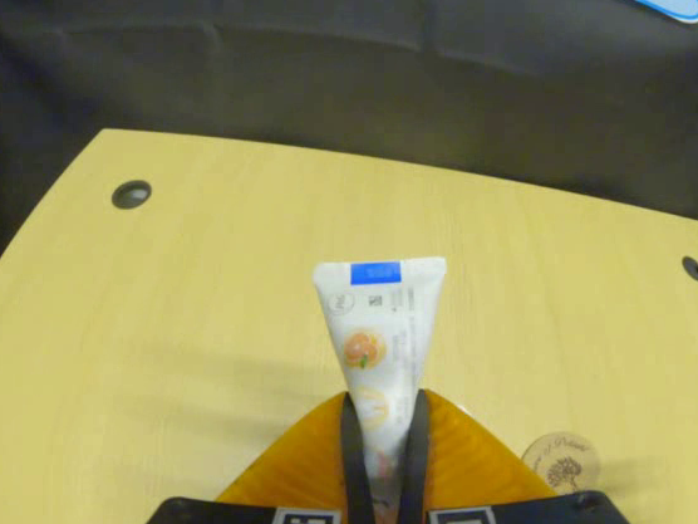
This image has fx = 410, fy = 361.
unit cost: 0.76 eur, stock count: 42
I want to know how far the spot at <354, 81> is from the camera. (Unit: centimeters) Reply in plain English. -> The spot at <354, 81> appears at a camera distance of 53.0 centimeters.
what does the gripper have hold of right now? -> a white squeeze tube
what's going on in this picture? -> a gripper with orange and black fingers is holding a white tube over a pale wooden table, with a round tan disc off to the side.
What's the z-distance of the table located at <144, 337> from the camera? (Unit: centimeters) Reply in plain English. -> The camera depth at the table located at <144, 337> is 37.9 centimeters.
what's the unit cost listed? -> the unit cost is 0.76 eur.
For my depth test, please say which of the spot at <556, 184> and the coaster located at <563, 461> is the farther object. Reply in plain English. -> Comparing how far the spot at <556, 184> and the coaster located at <563, 461> are from the camera, the farther is the spot at <556, 184>.
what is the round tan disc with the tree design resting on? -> the pale wooden table
